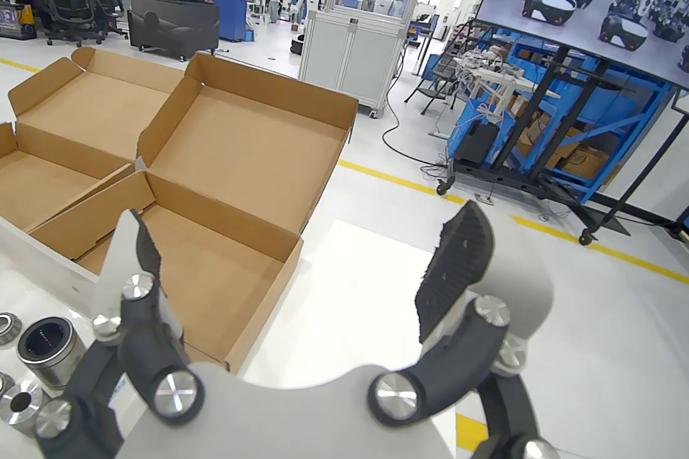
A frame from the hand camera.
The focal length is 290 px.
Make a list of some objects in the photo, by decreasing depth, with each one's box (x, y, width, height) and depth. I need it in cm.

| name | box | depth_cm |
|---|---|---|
| black office chair | [404, 53, 54, 62] | 384.1 |
| open brown cardboard box | [32, 54, 325, 317] | 50.8 |
| large metal cylindrical bearing | [17, 317, 68, 72] | 29.5 |

